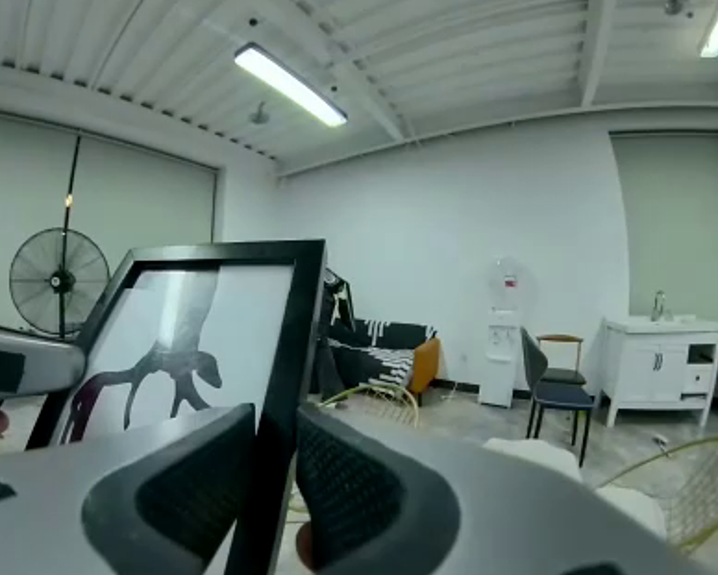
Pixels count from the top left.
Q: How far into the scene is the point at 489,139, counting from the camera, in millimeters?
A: About 2649 millimeters.
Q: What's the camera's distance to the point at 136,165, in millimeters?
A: About 2102 millimeters.
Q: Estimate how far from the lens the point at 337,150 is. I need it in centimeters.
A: About 325.8 centimeters.
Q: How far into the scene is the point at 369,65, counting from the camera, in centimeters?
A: About 193.2 centimeters.
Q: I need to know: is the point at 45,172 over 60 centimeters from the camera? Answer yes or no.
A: Yes.
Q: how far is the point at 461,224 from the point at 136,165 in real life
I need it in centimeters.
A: About 341.0 centimeters.
